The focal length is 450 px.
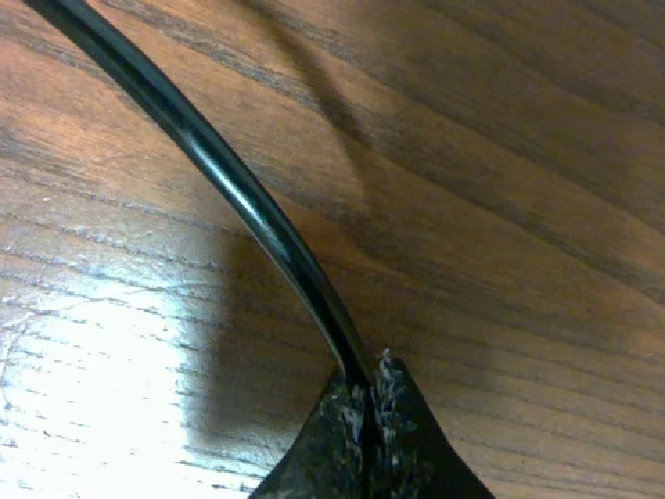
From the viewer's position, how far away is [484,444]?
4.11 inches

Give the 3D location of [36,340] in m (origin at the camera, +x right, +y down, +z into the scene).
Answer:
(-0.059, 0.018, 0.093)

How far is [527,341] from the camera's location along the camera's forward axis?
0.102 metres

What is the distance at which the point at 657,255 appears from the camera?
103 millimetres

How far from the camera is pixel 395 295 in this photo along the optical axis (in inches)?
3.87

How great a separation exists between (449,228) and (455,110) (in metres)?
0.025

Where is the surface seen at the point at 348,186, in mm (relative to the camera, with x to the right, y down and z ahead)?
(4, -13, 95)

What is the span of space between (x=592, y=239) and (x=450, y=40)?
55 millimetres

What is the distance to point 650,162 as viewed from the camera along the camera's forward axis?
0.328 feet

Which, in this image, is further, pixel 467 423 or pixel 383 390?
pixel 467 423

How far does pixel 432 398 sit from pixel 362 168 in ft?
0.179

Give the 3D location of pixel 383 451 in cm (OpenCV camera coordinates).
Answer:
(0.7, 2.8, 6.1)

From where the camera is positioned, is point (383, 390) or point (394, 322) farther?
point (394, 322)

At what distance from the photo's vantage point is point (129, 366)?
3.75 inches

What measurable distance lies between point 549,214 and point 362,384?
58 mm

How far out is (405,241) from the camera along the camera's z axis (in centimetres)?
9.7

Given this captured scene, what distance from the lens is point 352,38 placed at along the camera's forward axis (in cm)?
9.2

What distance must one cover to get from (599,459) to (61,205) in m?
0.135

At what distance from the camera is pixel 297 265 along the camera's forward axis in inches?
2.89
